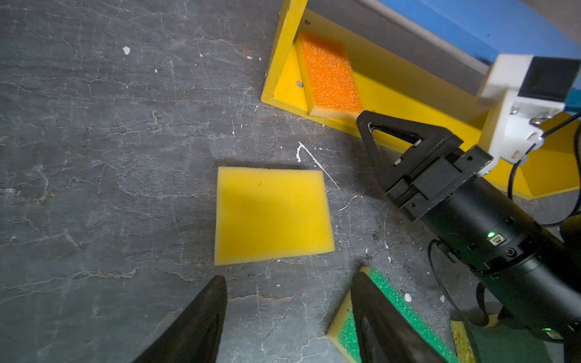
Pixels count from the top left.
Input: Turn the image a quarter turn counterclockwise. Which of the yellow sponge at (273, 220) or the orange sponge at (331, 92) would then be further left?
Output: the orange sponge
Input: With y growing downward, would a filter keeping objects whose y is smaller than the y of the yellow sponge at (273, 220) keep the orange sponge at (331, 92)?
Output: yes
